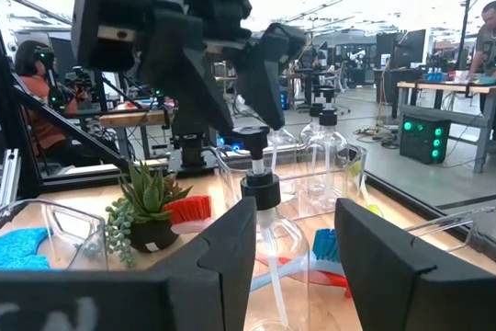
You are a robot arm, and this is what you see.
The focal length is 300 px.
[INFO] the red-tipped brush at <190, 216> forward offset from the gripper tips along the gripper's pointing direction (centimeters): 24.9
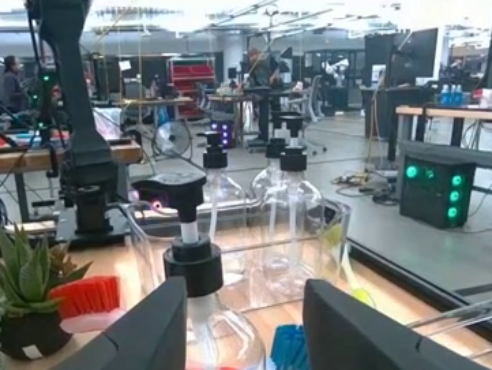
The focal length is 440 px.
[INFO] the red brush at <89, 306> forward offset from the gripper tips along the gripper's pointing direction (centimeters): 24.9
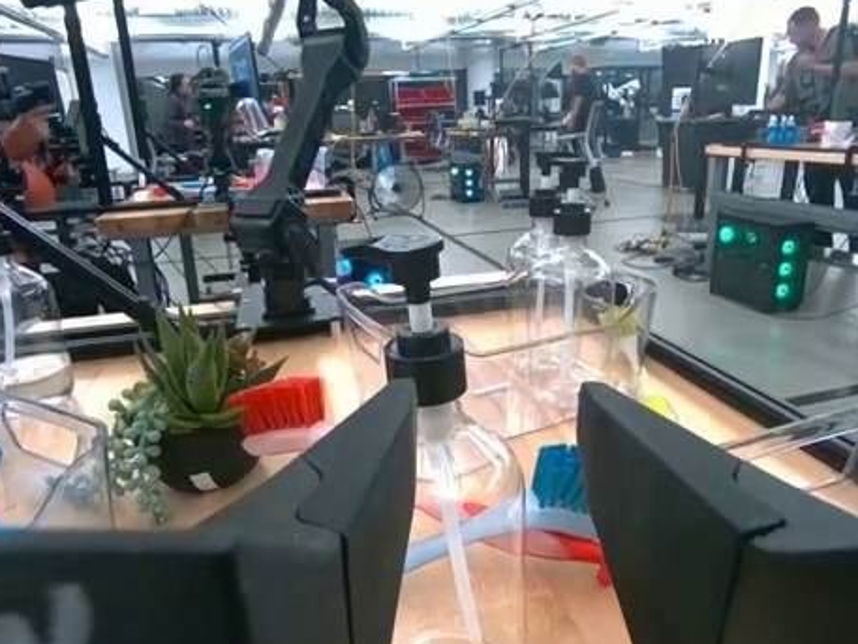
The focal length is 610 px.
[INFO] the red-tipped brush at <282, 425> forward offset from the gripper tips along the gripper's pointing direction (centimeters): 24.8
